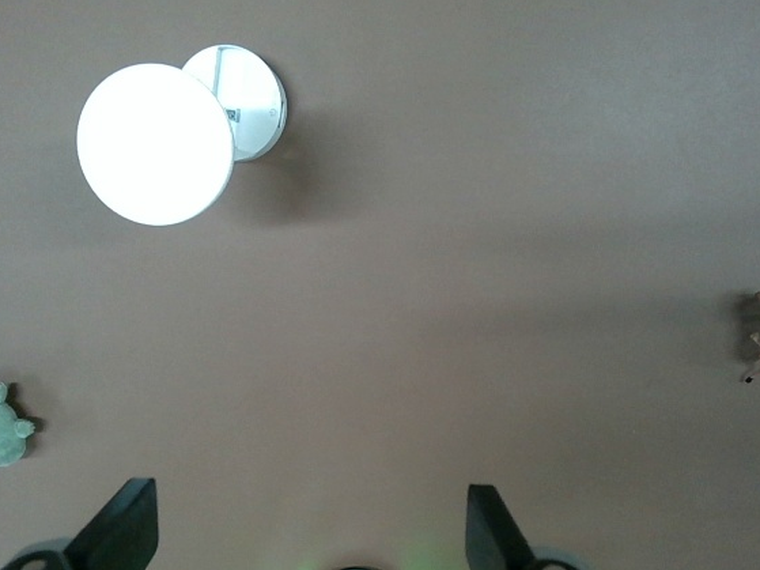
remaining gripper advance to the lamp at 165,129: 24.4cm.
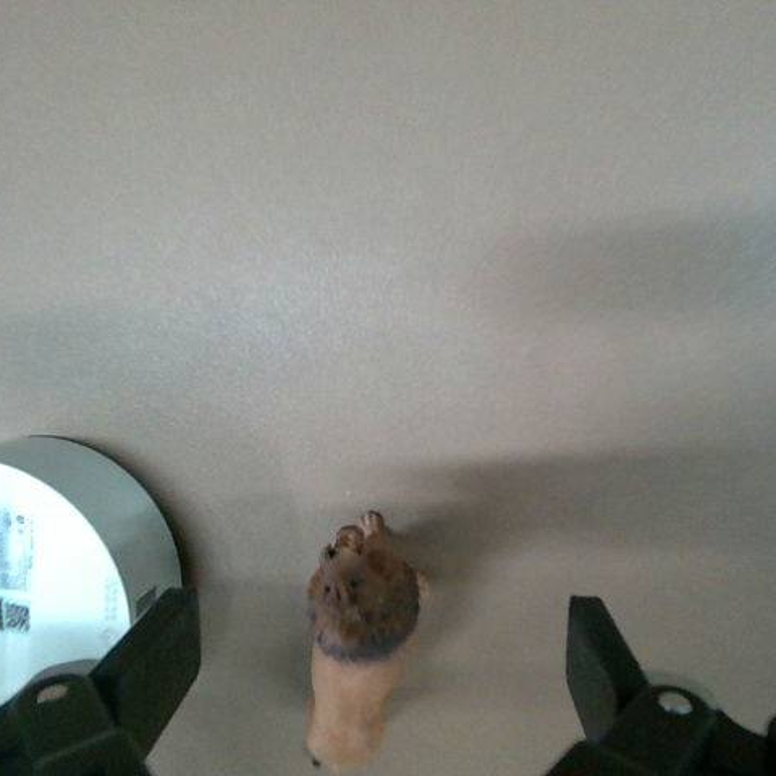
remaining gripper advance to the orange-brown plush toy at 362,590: 1.1cm.
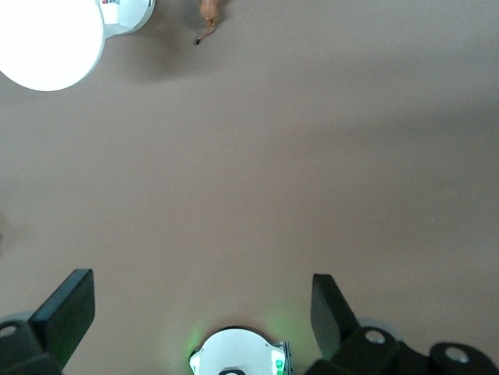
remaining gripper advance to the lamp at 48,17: 19.9cm.
